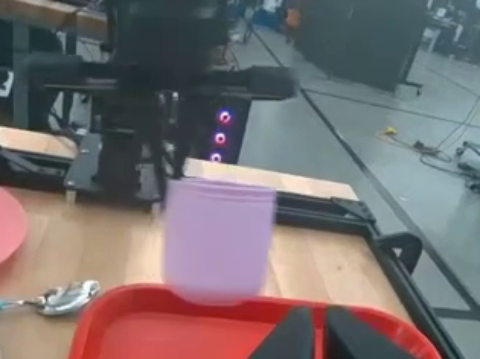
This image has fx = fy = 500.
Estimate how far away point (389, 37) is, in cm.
513.5
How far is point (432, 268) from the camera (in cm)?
269.0
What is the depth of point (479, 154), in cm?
437.1
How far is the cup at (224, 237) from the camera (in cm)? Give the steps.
True span: about 8.1 cm
Edge pixels: (163, 237), (272, 237)
Span in the image = 272 - 163 = 109 px
Distance = focal length * true span / span in the image = 500 * 8.1 / 109 = 37.2 cm
